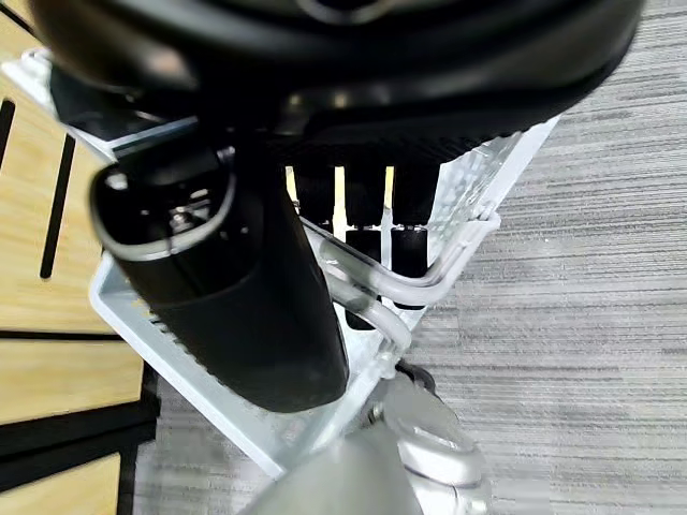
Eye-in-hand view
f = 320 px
(1) What depth would a depth sensor at the camera report for the point at (x=29, y=484) (cm)? A rough figure will do.
Solution: 46
(2) Tell me the depth offset from the point at (x=407, y=128) to the point at (x=41, y=493). (Unit: cm) A rough figure will do.
Solution: 42
(3) More than 30 centimeters between the camera and the point at (x=567, y=279)? (yes/no)
Solution: Yes
